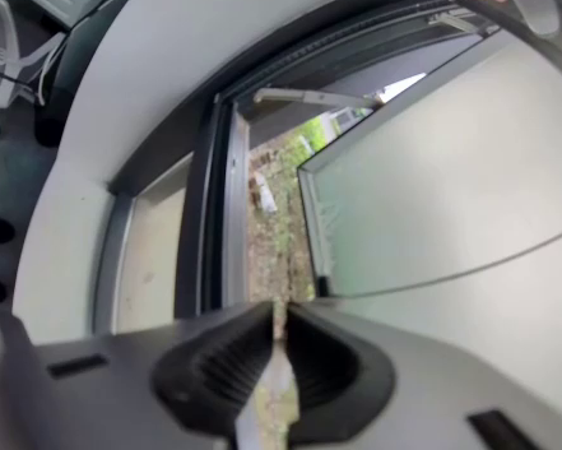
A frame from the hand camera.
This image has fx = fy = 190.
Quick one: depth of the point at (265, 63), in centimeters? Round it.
Roughly 30 centimeters.
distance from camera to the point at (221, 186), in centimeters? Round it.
Roughly 28 centimeters.
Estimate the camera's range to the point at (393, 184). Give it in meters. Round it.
Roughly 0.39 meters.
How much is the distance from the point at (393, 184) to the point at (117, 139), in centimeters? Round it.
Roughly 80 centimeters.
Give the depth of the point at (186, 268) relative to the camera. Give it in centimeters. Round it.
Roughly 25 centimeters.
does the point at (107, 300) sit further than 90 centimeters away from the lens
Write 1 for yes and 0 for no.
0
